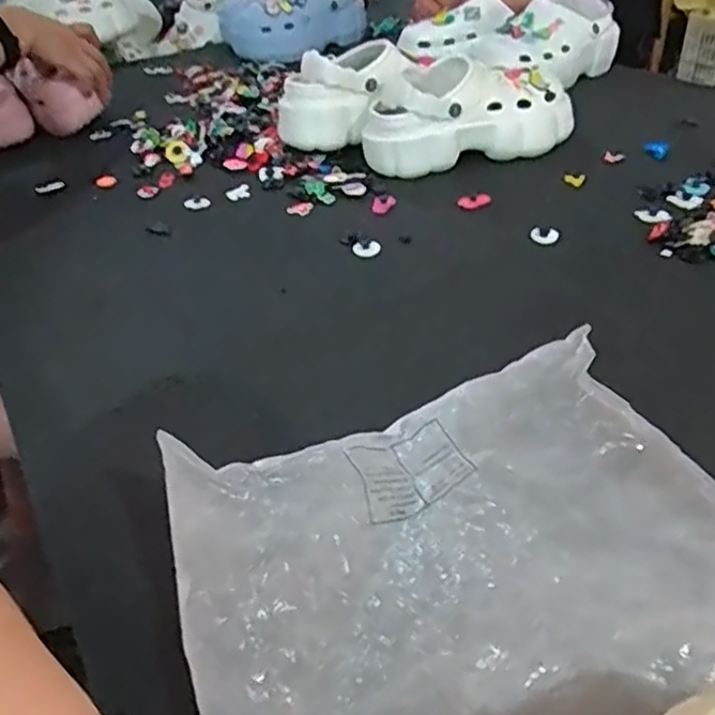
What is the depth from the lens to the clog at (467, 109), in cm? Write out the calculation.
Edges: (361, 136), (571, 100)
Real size across the line of sight ~ 25.2 cm
Size in the image = sqrt((571 - 361)**2 + (136 - 100)**2) = 213 px
Focal length ~ 690 px
Distance from the camera = focal length * real size / size in the image = 690 * 25.2 / 213 = 81.6 cm
